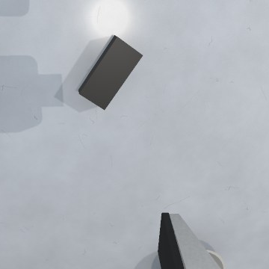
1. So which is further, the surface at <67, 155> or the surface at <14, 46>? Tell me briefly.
The surface at <67, 155>, by depth.
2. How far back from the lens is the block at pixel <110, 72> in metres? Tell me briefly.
Somewhere near 0.283 meters.
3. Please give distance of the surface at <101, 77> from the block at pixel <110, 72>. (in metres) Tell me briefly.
Estimated: 0.009 meters.
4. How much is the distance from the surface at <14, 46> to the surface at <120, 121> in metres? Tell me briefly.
Estimated: 0.123 meters.
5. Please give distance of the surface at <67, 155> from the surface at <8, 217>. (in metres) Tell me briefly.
About 0.099 meters.
